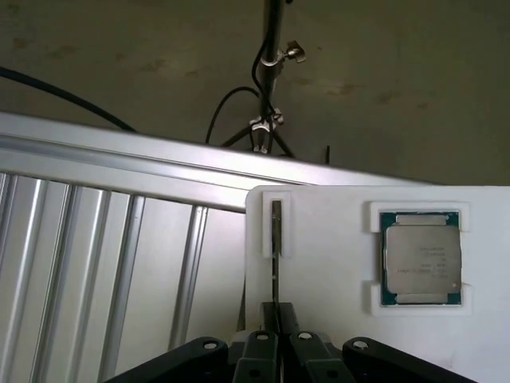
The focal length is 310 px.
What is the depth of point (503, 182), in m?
1.066
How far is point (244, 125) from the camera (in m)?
1.061
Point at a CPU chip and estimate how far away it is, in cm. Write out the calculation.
Location: (420, 242)
Edge pixels: (420, 212), (421, 304)
Size in pixels = sqrt((421 - 420)^2 + (304 - 212)^2) = 92 px
Physical size ≈ 5.2 cm
Depth = focal length * physical size / size in pixels = 310 * 5.2 / 92 = 17.5 cm
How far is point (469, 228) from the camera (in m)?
0.179
